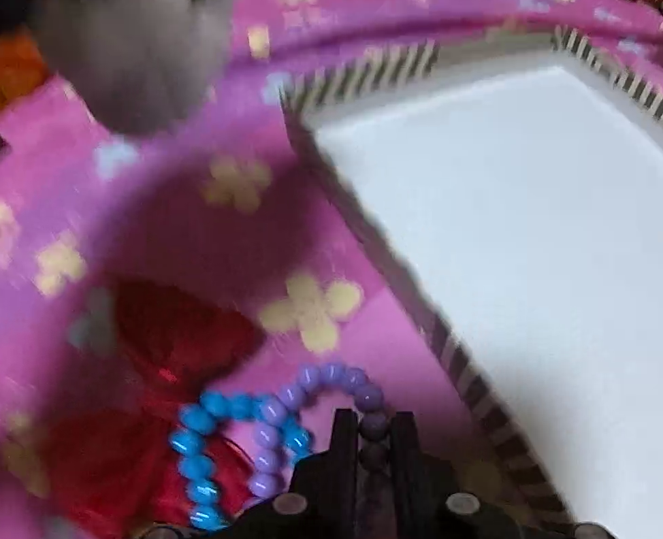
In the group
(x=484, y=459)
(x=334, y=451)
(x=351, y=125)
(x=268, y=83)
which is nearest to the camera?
(x=334, y=451)

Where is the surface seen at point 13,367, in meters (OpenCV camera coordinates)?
(-0.181, 0.048, 0.180)

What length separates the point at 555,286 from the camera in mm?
169

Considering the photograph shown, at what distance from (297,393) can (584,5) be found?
0.524 meters

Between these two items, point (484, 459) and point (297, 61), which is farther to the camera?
point (297, 61)

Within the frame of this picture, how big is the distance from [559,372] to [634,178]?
144mm

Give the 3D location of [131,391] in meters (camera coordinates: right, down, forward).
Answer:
(-0.091, 0.052, 0.168)

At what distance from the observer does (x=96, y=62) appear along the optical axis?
0.235ft

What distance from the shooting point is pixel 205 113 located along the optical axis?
26.7 cm

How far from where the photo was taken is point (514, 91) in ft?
0.814

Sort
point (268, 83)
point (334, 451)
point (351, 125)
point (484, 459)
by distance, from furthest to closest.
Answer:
point (268, 83), point (351, 125), point (484, 459), point (334, 451)

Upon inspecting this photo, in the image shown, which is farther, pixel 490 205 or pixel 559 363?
pixel 490 205

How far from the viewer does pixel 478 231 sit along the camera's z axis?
0.618ft

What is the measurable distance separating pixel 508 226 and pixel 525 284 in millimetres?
32

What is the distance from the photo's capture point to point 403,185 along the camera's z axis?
0.682ft

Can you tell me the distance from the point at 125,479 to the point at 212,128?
21.0 cm

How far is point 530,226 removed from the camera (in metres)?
0.187

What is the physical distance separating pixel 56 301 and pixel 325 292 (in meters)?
0.155

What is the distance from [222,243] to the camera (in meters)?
0.204

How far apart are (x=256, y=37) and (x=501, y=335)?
28.6cm

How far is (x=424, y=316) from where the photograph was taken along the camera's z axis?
0.146 m

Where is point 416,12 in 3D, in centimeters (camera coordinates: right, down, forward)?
(6.2, -20.8, 28.4)

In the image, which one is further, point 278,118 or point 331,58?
point 331,58
